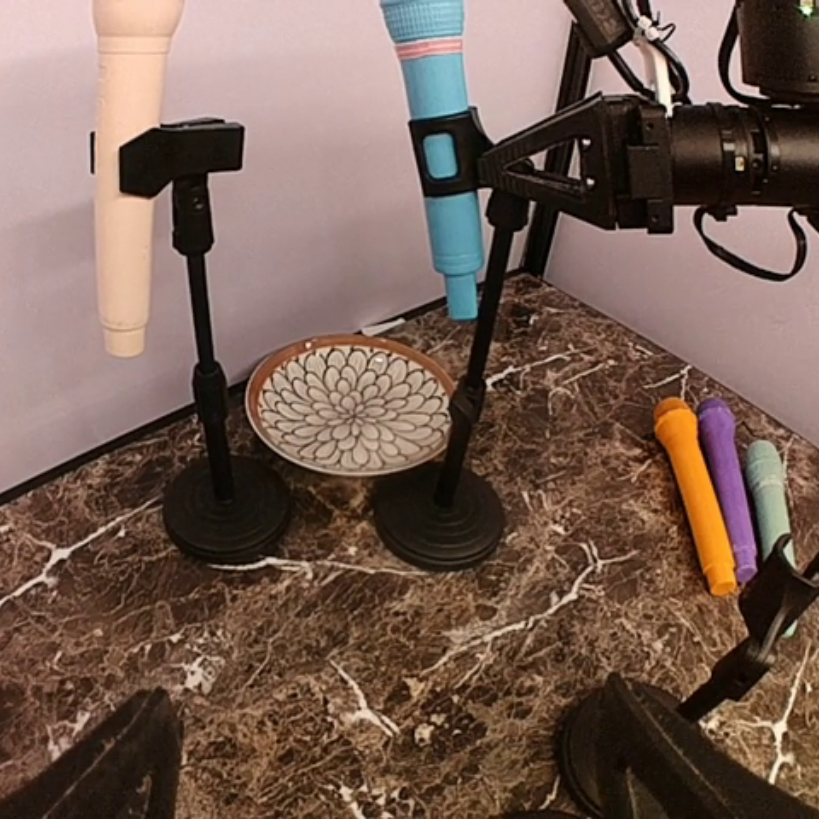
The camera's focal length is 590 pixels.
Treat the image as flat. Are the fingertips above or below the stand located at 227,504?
Below
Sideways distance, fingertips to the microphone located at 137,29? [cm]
11.1 cm left
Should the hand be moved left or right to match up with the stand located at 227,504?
Left
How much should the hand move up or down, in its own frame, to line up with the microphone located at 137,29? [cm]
15.9 cm up
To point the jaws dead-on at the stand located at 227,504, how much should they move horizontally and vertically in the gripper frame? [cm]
12.5 cm left, 17.1 cm down
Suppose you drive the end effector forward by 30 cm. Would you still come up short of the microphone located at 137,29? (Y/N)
N
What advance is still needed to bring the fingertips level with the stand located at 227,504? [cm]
Approximately 33.2 cm
